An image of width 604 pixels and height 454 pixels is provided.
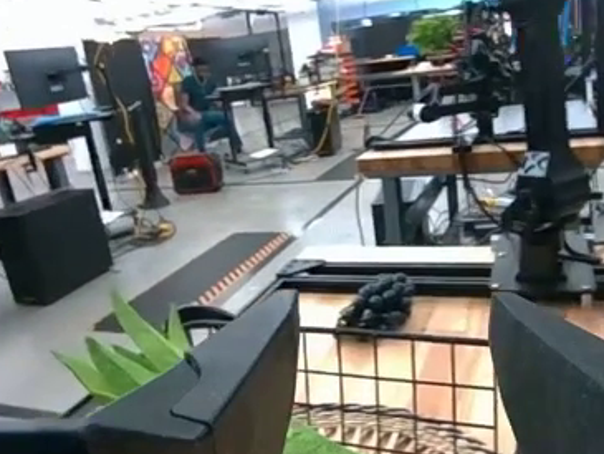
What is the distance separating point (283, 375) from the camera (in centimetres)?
8.9

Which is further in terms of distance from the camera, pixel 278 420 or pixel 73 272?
pixel 73 272

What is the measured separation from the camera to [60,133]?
402.8 cm

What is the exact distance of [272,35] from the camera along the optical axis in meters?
5.55

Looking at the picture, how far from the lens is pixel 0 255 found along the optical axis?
3340mm

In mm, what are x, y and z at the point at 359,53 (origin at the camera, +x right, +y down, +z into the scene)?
(600, -1765, 5426)

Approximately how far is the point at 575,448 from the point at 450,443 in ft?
1.38

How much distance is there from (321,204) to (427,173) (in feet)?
8.75

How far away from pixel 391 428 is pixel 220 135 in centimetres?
540.6

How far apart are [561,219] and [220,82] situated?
5.32 m

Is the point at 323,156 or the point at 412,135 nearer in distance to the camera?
the point at 412,135

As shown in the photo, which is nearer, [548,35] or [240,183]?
[548,35]

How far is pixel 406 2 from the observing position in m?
5.30

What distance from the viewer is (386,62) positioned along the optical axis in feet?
17.76

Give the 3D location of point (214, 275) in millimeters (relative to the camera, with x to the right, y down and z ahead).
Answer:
(-514, 291, 3278)

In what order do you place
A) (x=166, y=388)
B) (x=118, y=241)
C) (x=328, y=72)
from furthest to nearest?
(x=328, y=72) > (x=118, y=241) > (x=166, y=388)

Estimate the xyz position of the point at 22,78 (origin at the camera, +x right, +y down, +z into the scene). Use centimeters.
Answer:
(-194.1, -103.8, 393.1)

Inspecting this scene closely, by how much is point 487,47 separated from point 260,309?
1.77 meters

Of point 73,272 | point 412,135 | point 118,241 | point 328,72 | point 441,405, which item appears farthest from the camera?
point 328,72

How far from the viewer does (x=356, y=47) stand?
5.41 m

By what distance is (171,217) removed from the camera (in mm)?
4746

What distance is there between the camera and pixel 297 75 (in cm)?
559.8

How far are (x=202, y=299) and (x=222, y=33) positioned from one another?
3.51 m
